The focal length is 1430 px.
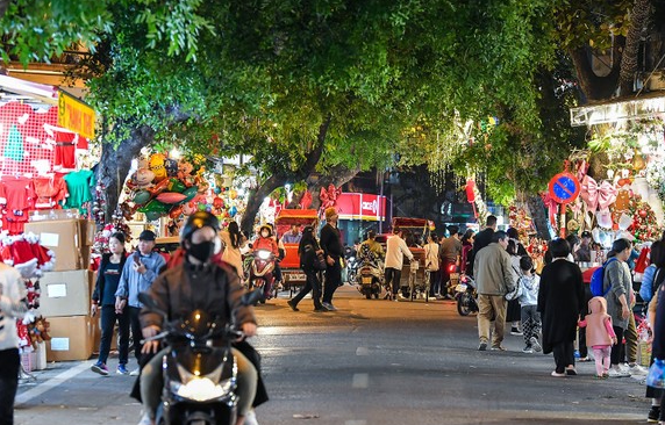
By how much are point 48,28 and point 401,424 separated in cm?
497

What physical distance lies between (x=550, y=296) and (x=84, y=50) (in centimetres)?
1573

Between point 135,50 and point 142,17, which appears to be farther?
point 135,50

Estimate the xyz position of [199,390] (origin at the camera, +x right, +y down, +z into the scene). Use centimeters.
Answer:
(-87, 116, 932)

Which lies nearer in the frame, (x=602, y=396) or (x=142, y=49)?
(x=602, y=396)

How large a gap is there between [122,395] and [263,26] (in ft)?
21.9

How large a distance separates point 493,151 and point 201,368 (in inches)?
1064

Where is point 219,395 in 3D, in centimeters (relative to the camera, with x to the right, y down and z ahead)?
(-74, 120, 936)

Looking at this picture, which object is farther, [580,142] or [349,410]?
[580,142]

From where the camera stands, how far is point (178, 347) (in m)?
9.62

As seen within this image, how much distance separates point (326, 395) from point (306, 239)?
16.3 metres

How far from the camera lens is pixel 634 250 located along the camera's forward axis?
71.7 feet

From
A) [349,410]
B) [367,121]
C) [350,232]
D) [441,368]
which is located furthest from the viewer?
[350,232]

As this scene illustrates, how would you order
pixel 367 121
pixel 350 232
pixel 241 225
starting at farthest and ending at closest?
pixel 350 232 → pixel 241 225 → pixel 367 121

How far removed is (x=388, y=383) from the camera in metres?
16.8

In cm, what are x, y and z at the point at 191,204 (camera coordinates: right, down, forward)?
(-285, -15, 2890)

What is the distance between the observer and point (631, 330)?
1974 cm

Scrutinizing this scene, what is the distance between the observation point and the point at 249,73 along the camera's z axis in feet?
70.7

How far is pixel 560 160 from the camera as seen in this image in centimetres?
3532

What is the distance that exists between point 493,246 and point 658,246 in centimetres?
834

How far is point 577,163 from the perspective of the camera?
30964 millimetres

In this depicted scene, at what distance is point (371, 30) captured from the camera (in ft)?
66.3

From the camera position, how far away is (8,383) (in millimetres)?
9986
